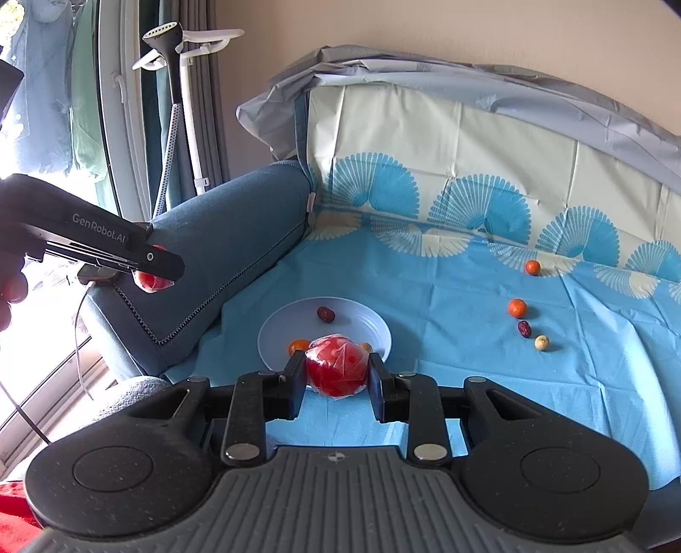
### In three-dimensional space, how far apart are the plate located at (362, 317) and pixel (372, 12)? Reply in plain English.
~0.882 meters

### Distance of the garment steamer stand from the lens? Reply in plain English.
It's about 0.724 meters away.

